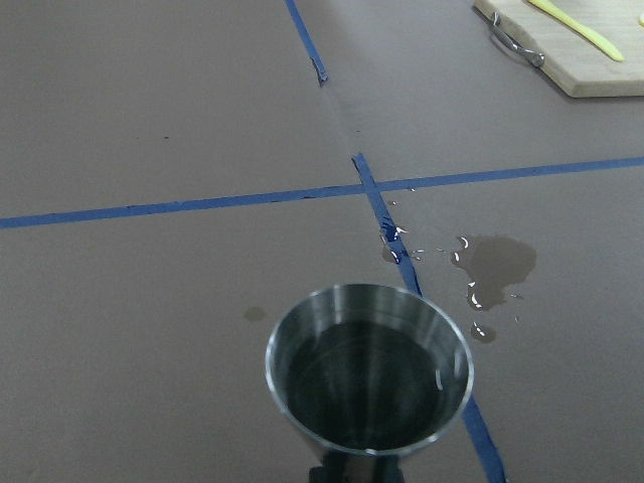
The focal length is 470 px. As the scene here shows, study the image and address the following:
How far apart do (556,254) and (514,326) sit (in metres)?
0.073

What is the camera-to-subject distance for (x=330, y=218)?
315mm

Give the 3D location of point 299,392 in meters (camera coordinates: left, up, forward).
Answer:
(0.009, -0.055, 0.172)

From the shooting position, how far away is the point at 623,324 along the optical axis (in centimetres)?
27.0

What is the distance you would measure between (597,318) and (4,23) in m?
0.608

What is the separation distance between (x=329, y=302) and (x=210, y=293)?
11.8 cm

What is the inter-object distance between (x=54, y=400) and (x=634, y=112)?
513 millimetres

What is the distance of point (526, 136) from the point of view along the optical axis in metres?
0.399

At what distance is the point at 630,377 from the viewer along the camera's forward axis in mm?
246

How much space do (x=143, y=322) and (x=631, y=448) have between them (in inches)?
9.88

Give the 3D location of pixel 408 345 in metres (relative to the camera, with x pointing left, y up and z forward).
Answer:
(-0.031, -0.037, 0.171)

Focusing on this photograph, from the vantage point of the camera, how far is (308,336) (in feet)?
0.563

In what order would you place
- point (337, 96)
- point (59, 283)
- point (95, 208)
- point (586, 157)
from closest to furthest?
1. point (59, 283)
2. point (95, 208)
3. point (586, 157)
4. point (337, 96)

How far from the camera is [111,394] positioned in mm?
224

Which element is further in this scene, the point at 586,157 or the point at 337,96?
the point at 337,96

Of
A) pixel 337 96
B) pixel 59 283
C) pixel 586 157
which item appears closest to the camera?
pixel 59 283

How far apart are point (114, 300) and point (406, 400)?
0.174 metres

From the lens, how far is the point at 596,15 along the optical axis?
556mm

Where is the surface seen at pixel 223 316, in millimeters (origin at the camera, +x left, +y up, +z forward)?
(54, -40, 258)

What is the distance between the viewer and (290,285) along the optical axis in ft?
0.903

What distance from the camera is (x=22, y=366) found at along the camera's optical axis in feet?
0.759

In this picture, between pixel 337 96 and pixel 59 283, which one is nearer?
pixel 59 283

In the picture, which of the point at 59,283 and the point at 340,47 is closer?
the point at 59,283
